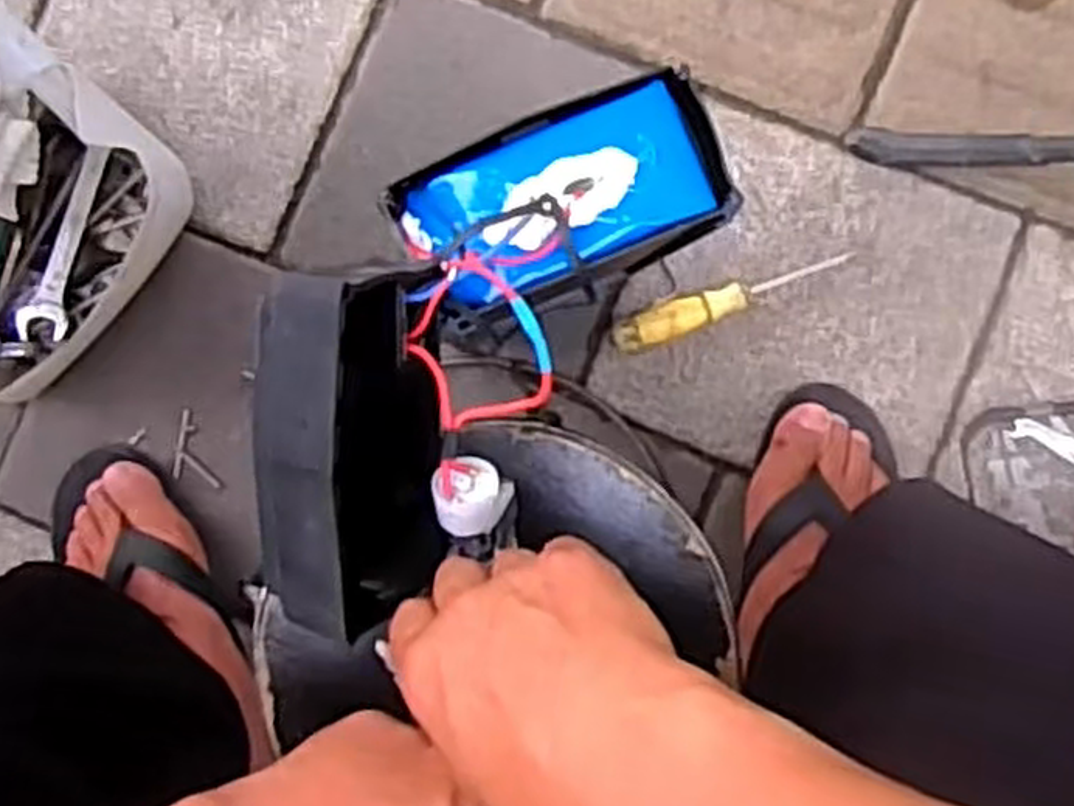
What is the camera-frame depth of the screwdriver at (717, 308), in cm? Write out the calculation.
Edges: (611, 340), (850, 261)
Physical size across the view ≈ 18.4 cm
Apparent size = √((850 - 611)² + (340 - 261)²) = 252 px
Focal length ≈ 1130 px
Distance from the camera = focal length × physical size / apparent size = 1130 × 18.4 / 252 = 82.5 cm
